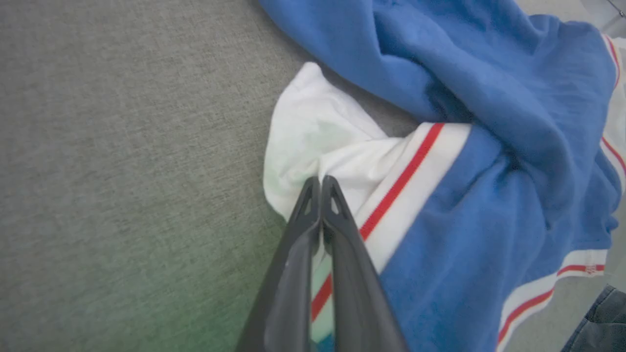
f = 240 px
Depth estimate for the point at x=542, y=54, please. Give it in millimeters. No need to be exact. 185 mm.
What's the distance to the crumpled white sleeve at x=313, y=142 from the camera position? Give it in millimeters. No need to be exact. It's about 111 mm away.
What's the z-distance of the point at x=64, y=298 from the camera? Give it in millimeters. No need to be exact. 75 mm from the camera.
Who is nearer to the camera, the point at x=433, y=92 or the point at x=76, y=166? Closer: the point at x=76, y=166
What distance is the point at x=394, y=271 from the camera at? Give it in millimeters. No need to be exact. 94 mm from the camera.
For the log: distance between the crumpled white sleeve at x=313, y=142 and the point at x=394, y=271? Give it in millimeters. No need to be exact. Looks like 64 mm.
